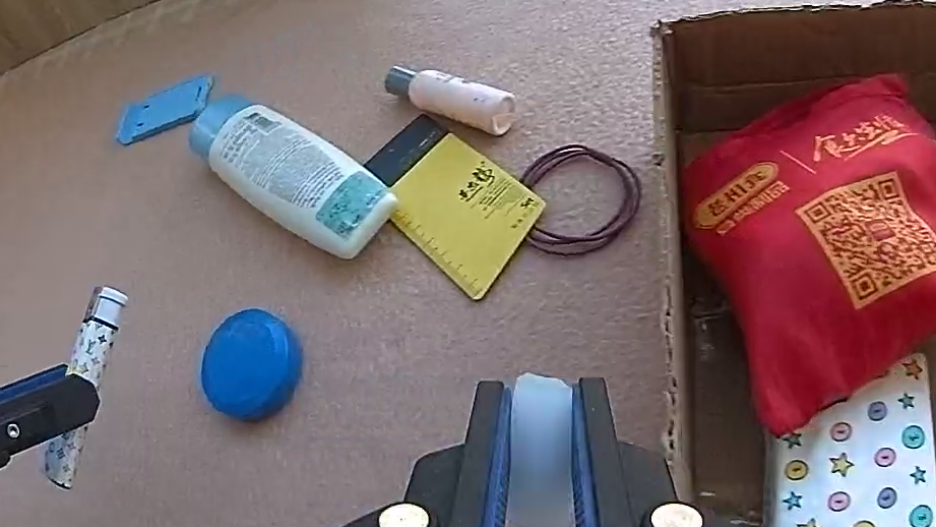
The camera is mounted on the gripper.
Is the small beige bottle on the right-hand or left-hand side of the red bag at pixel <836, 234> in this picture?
left
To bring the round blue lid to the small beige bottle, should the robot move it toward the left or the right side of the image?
right
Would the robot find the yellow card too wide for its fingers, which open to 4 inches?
no
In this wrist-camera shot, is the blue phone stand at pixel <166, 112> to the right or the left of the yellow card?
left
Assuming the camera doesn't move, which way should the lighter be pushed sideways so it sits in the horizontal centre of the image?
right
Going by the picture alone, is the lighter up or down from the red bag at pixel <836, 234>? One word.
down
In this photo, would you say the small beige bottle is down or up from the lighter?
up
